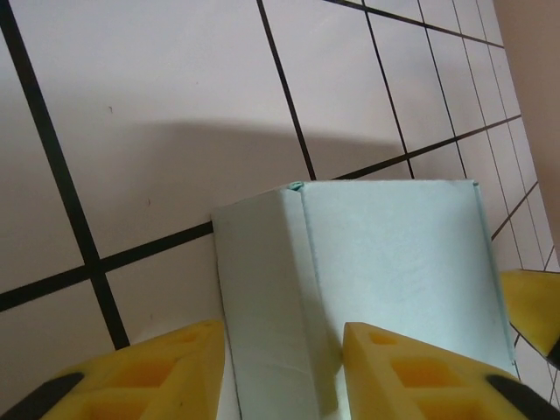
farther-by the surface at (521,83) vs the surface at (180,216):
41.1 centimeters
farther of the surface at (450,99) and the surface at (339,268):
the surface at (450,99)
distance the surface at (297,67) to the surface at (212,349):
13.6 centimeters
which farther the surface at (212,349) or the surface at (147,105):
the surface at (147,105)
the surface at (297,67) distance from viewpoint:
16.7 centimeters
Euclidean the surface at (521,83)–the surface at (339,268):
59.4 centimeters
